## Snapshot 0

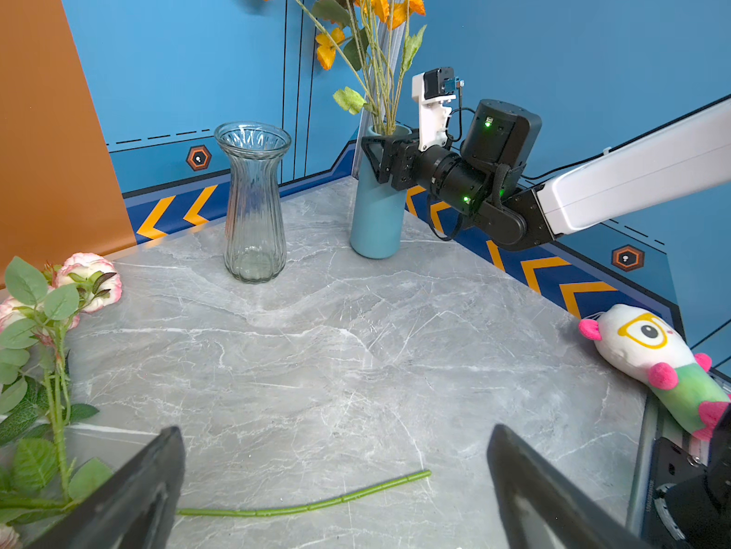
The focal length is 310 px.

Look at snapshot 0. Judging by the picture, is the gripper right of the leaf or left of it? right
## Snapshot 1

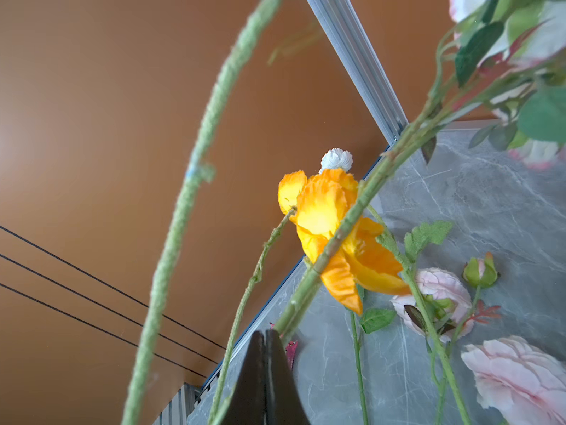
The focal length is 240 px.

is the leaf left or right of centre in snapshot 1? right
